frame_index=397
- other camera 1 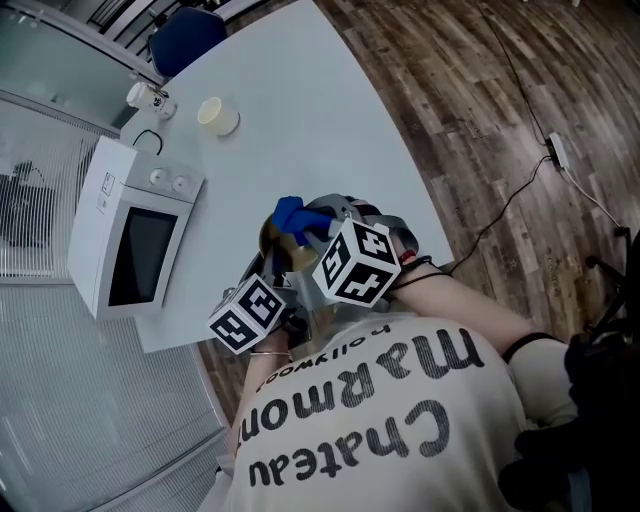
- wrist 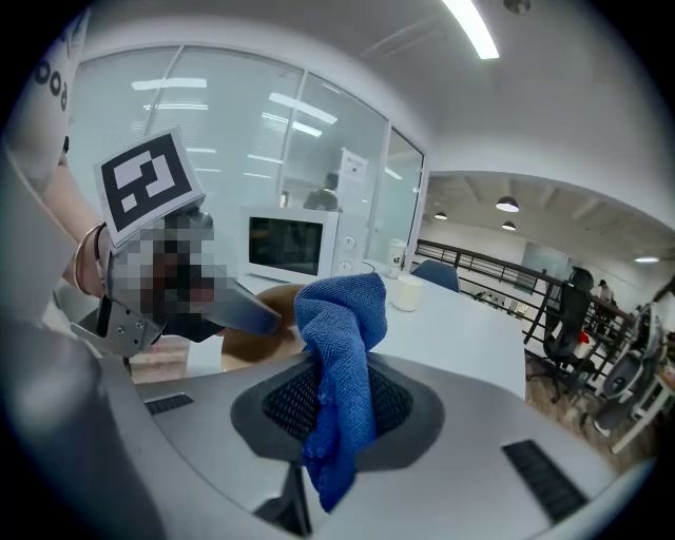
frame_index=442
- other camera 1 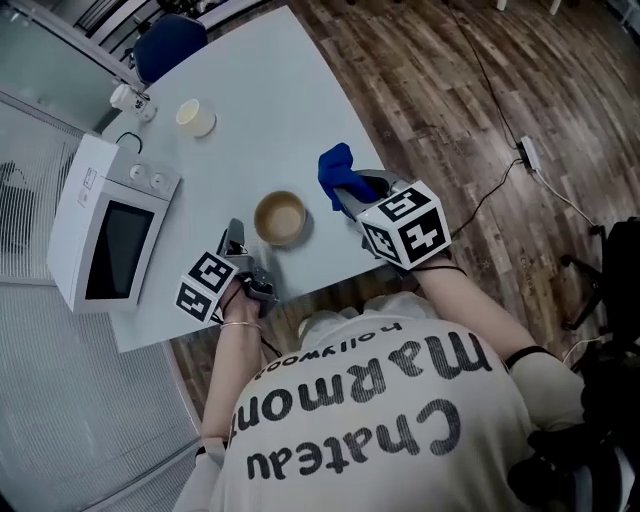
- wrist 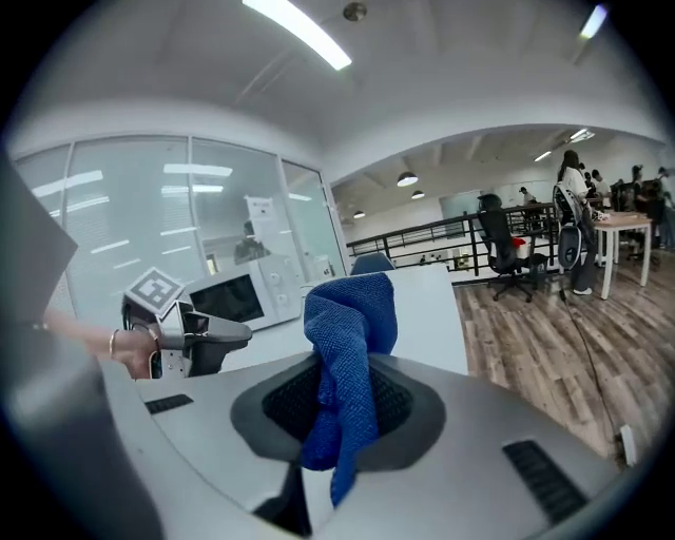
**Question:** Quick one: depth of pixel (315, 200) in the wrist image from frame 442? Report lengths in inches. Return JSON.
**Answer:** {"estimate_in": 89.2}

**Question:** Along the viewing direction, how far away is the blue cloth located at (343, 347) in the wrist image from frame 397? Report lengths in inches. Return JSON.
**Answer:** {"estimate_in": 3.4}

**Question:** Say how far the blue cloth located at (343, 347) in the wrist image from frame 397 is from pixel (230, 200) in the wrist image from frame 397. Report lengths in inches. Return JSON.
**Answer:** {"estimate_in": 51.8}

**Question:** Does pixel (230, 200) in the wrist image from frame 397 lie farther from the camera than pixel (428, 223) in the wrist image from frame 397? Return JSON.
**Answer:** {"estimate": false}

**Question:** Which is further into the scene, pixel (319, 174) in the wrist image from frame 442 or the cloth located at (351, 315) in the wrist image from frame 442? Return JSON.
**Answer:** {"estimate": "pixel (319, 174) in the wrist image from frame 442"}

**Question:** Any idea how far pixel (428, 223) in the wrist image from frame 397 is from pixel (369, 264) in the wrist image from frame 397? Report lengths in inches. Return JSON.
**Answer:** {"estimate_in": 165.3}

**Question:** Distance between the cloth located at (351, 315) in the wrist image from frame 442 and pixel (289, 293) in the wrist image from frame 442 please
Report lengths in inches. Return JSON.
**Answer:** {"estimate_in": 19.2}

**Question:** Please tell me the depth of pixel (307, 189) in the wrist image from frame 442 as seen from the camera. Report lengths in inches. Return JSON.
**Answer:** {"estimate_in": 83.8}

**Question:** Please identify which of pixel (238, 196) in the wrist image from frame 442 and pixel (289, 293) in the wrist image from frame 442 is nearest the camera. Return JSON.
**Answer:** {"estimate": "pixel (289, 293) in the wrist image from frame 442"}

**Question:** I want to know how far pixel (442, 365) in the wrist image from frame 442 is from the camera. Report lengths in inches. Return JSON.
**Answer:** {"estimate_in": 8.2}

